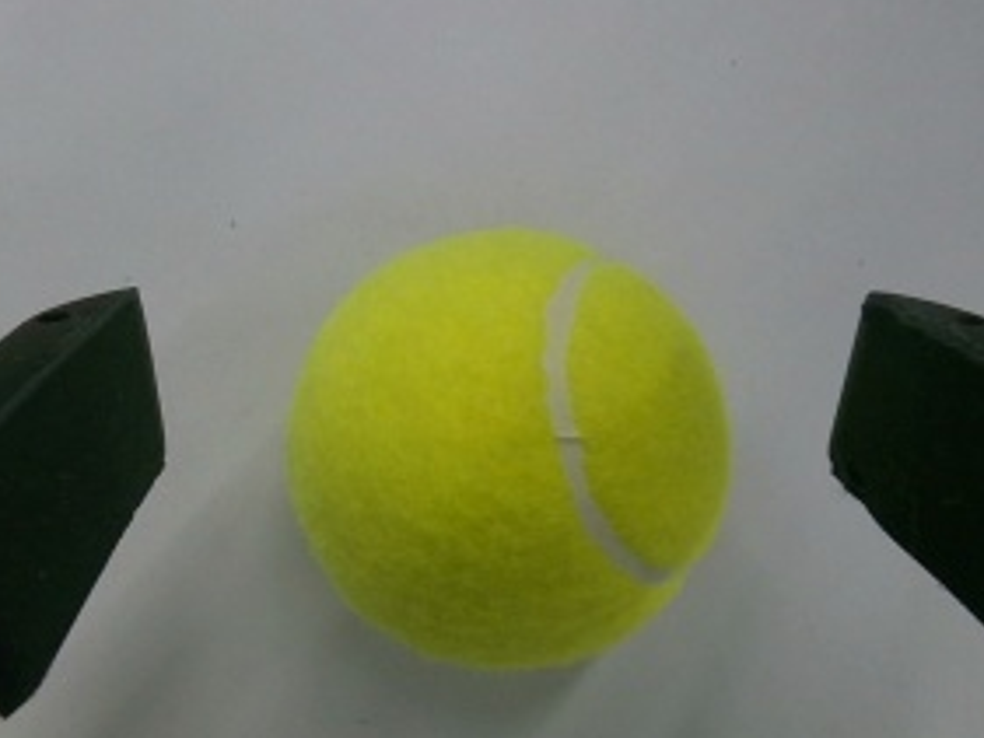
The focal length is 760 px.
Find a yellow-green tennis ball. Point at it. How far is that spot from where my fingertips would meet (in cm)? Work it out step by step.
Where the fingertips would meet: at (481, 359), depth: about 10.8 cm
Yellow-green tennis ball: at (506, 435), depth: about 8.5 cm
Forward = object depth - fingertip depth = 8.5 - 10.8 = -2.3 cm
Right of the fingertips: about 0.2 cm
Down from the fingertips: about 0.9 cm
Distance = sqrt(forward^2 + right^2 + down^2) = sqrt((-2.3)^2 + 0.2^2 + 0.9^2) = 2.5 cm
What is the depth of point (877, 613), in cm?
15.4
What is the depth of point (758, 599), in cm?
15.0
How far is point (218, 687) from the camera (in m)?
0.132
